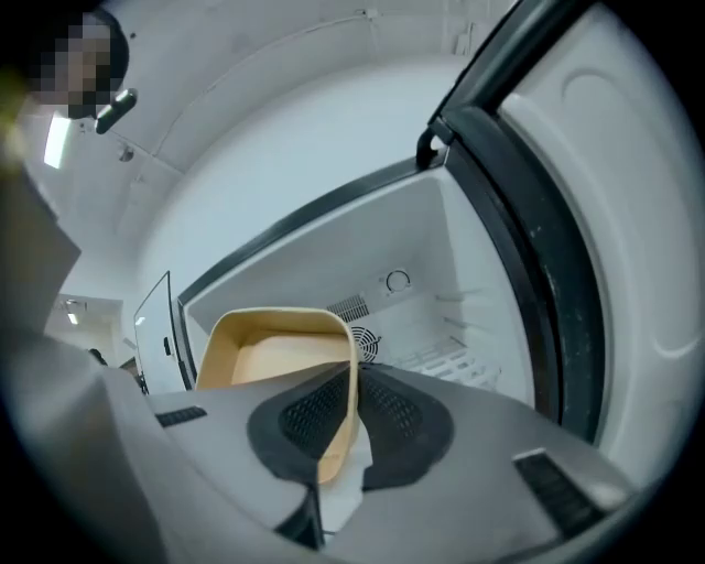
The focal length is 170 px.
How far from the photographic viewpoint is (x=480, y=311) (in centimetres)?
14.1

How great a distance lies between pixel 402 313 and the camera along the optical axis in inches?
12.37

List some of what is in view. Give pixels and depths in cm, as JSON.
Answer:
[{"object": "small fan grille", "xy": [366, 345], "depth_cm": 31.6}, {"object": "round dial", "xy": [398, 280], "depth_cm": 32.4}]

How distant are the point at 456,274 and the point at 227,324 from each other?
0.25 metres

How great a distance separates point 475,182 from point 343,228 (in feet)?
0.38

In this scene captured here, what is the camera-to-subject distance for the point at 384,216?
0.508 ft

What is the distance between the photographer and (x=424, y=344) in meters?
0.29

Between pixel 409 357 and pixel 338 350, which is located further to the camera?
pixel 409 357

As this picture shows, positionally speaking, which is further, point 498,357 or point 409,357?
point 409,357

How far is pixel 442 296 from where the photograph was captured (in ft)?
0.81

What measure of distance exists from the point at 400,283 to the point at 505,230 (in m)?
0.24

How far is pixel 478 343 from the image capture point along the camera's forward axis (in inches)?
6.39

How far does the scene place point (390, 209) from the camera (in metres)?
0.15

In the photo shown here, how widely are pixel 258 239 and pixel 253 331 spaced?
0.319 ft

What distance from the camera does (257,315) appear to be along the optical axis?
144mm

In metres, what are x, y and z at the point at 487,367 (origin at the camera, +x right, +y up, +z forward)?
(0.146, -0.096, 0.140)

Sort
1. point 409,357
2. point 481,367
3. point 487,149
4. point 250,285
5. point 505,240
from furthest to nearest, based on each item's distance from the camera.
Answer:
point 409,357 > point 250,285 > point 481,367 > point 505,240 > point 487,149

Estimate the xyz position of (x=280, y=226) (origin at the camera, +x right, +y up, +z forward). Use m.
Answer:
(-0.072, 0.053, 0.152)
